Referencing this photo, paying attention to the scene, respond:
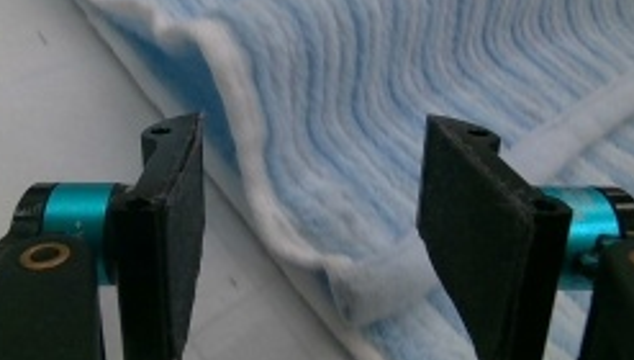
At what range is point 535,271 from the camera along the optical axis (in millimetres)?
76

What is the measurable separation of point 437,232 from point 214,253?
0.178 feet

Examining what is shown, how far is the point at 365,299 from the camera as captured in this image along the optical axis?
12.8 cm

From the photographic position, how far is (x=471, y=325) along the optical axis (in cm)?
8.9

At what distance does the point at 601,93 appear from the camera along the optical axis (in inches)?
8.79

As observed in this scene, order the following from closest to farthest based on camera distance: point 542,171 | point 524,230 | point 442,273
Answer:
point 524,230 < point 442,273 < point 542,171

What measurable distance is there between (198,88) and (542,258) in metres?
0.083

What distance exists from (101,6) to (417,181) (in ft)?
0.332

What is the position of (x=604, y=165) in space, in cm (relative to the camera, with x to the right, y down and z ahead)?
(9.8, -0.5, 20.3)

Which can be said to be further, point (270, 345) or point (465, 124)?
point (270, 345)

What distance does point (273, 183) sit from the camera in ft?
0.453

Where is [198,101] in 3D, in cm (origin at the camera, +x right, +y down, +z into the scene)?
(-2.8, -1.9, 12.9)

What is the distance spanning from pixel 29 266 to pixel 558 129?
180 millimetres

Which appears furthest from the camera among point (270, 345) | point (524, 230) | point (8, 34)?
point (8, 34)

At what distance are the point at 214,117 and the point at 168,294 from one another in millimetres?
66

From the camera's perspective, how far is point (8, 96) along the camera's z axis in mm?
133

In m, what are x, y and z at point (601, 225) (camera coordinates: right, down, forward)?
(0.039, 0.006, 0.081)

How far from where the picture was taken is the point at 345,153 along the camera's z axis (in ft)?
0.520

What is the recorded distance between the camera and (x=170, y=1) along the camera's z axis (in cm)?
16.7

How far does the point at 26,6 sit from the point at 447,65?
0.445 ft

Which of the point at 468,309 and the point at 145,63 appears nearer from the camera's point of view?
the point at 468,309

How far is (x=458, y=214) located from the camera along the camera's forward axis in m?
0.093
